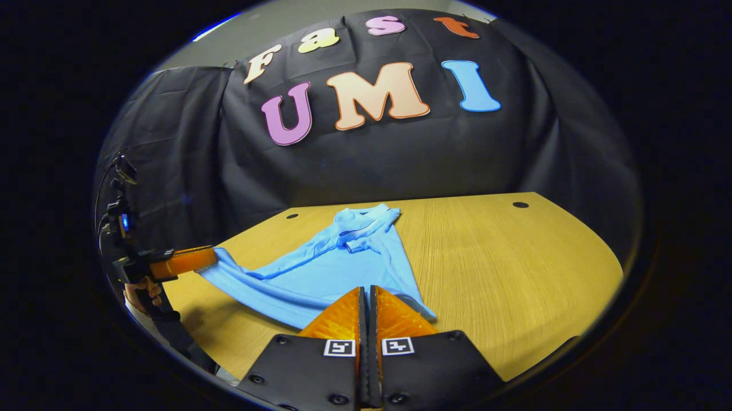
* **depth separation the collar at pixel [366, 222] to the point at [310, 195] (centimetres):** 29.1
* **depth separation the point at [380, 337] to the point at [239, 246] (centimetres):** 38.8
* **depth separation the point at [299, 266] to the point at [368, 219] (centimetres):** 18.4
